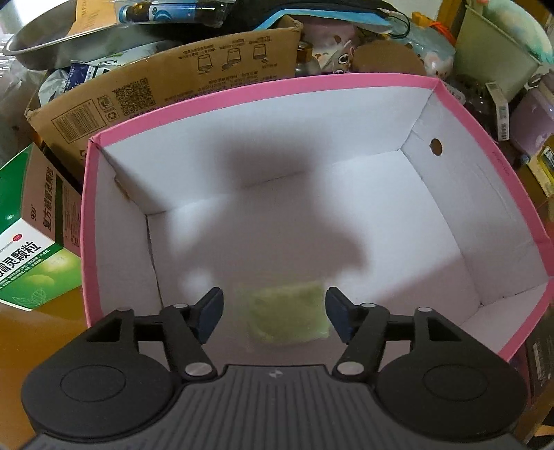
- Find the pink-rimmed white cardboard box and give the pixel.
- (465, 117)
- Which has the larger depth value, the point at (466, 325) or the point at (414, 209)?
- the point at (414, 209)
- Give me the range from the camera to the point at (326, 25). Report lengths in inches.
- approximately 9.6in
